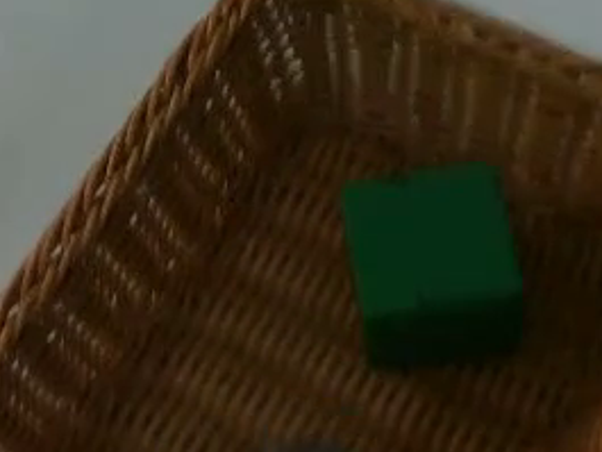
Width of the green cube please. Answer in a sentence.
The width of the green cube is 49 mm.
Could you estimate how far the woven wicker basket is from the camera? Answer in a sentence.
From where the picture was taken, the woven wicker basket is about 480 mm away.
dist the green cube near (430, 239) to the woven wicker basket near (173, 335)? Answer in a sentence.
From the green cube near (430, 239) to the woven wicker basket near (173, 335) it is 103 mm.
